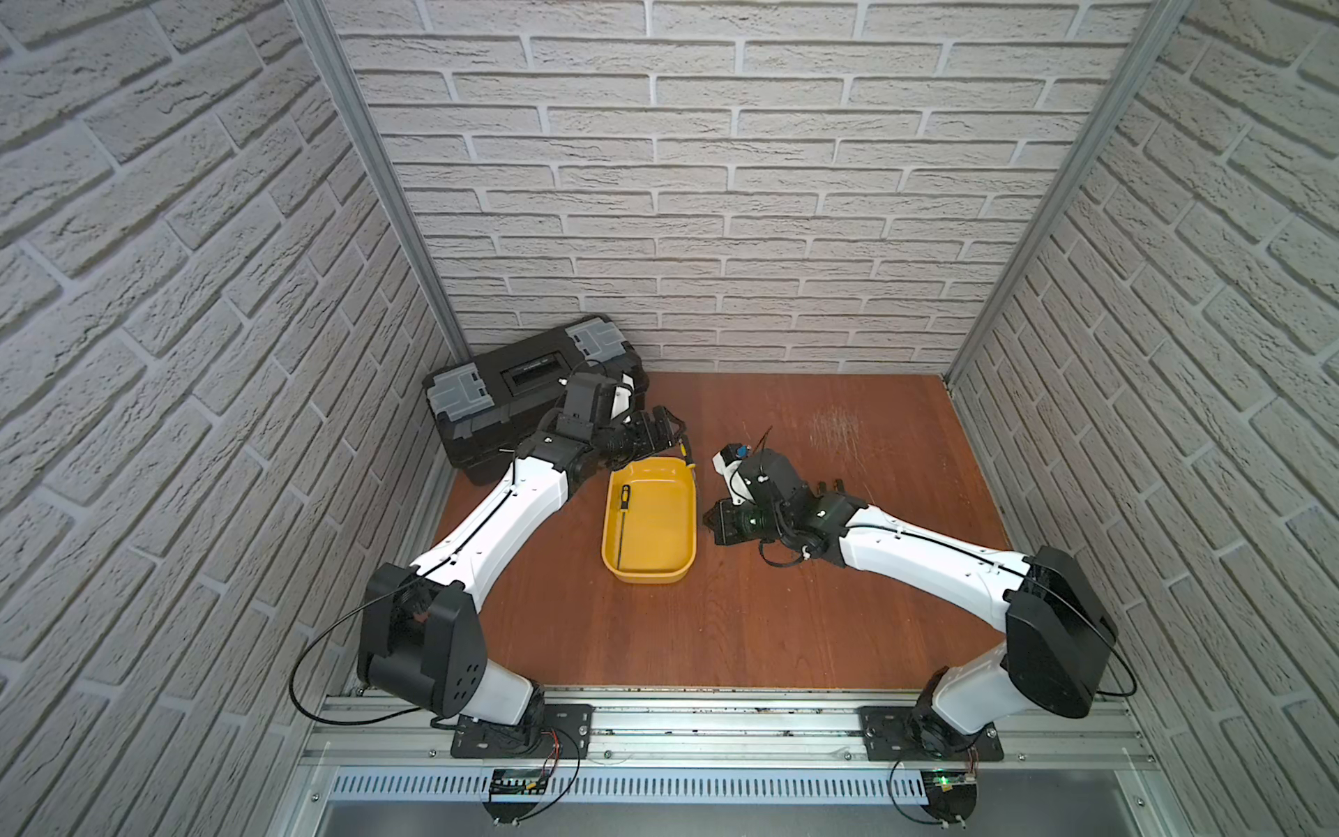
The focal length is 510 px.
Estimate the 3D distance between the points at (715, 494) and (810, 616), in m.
0.29
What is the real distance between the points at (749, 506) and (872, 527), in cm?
20.5
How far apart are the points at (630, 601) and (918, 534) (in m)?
0.53
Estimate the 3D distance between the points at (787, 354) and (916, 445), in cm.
35.9
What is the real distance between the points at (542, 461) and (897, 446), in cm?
81.6
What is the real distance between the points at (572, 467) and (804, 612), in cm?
51.9
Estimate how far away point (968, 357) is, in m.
1.19
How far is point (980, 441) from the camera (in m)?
1.18
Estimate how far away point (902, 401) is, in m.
1.20
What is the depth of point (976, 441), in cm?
118.0
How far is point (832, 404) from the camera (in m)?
1.18
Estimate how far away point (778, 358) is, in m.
1.24
